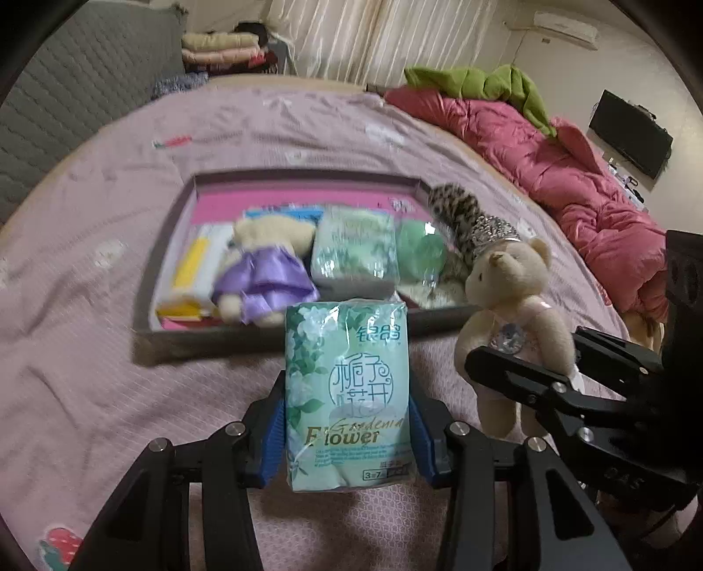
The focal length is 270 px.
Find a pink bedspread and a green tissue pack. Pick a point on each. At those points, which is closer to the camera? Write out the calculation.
Pink bedspread: pixel (562, 175), depth ≈ 53.6 cm
Green tissue pack: pixel (347, 425), depth ≈ 9.1 cm
Depths: 9.1 < 53.6
Answer: green tissue pack
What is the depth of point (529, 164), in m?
0.62
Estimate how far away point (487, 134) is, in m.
0.69
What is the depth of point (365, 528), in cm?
11.4
